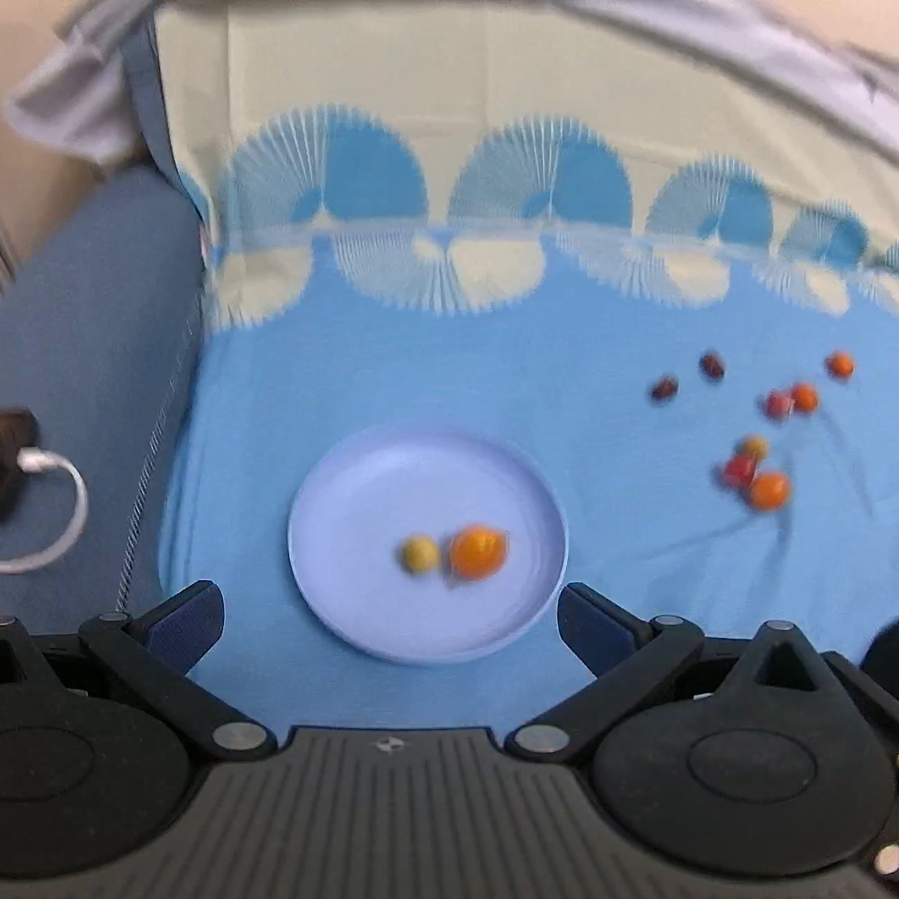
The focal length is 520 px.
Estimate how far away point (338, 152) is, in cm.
54.6
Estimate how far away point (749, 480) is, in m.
0.380
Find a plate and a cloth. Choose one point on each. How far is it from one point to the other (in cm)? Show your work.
Plate: at (381, 477), depth ≈ 40.8 cm
Cloth: at (478, 373), depth ≈ 49.8 cm
Offset across the image ≈ 13.6 cm
Depth offset = 49.8 - 40.8 = 9.0 cm
Total distance = sqrt(offset across the image^2 + depth offset^2) = sqrt(13.6^2 + 9.0^2) = 16.3 cm
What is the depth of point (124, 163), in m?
0.552
